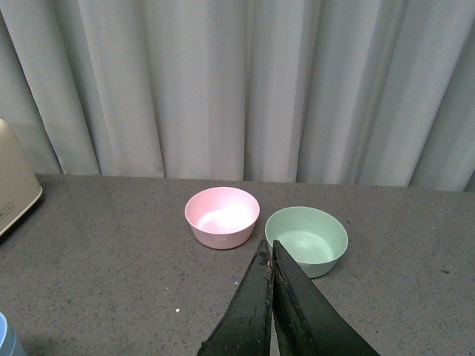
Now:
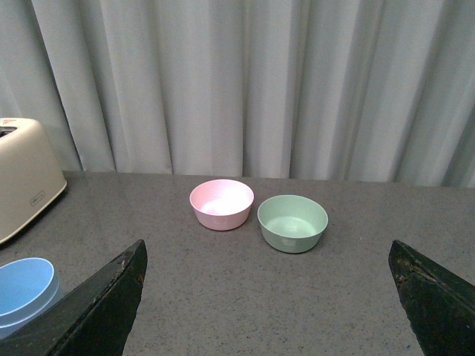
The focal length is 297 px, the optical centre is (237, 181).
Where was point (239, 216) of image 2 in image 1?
[242, 234]
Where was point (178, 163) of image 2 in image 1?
[171, 165]
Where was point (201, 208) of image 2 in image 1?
[198, 224]
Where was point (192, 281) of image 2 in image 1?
[189, 317]
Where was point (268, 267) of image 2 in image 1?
hidden
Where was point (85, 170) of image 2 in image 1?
[65, 174]
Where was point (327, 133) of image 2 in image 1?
[340, 132]
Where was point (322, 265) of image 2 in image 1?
[342, 293]
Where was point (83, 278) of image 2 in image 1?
[57, 314]
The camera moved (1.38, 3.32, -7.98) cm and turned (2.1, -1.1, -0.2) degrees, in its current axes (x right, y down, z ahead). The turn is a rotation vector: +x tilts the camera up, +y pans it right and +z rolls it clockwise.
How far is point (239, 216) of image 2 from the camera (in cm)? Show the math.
Same point in image 1: (242, 234)
Lens distortion: small
Corrected for the turn = (242, 234) rotated by (-2.1, 1.1, 0.2) degrees = (248, 245)
Parallax in y = 245 - 216 = 29 px
Pixels from centre = 245 - 181 = 64 px
Depth = (focal length * move down - pixels from centre * move ahead) / parallax = (297 * 3.32 - 64 * (-7.98)) / 29 = (986.04 - (-510.72)) / 29 = 1496.76 / 29 = 51.6 cm
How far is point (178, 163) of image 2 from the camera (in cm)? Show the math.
Same point in image 1: (171, 165)
Lens distortion: small
Corrected for the turn = (171, 165) rotated by (-2.1, 1.1, 0.2) degrees = (177, 176)
Parallax in y = 176 - 163 = 13 px
Pixels from centre = 176 - 181 = -5 px
Depth = (focal length * move down - pixels from centre * move ahead) / parallax = (297 * 3.32 - (-5) * (-7.98)) / 13 = (986.04 - 39.9) / 13 = 946.14 / 13 = 72.8 cm
